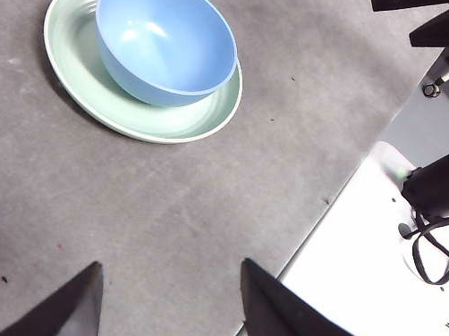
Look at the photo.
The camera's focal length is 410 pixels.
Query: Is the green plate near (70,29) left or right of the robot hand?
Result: left
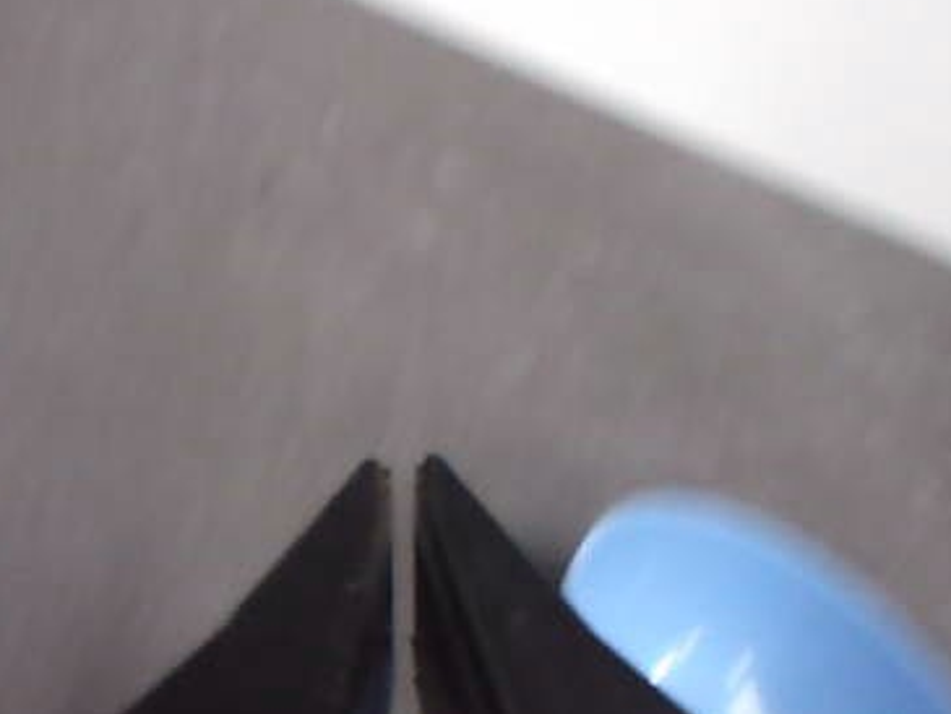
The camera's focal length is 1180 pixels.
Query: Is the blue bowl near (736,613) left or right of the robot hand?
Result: right
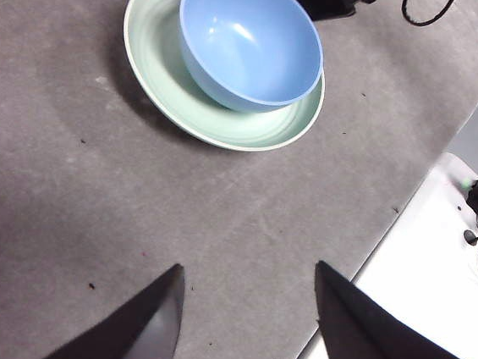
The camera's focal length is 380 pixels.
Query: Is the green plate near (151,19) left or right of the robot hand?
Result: left
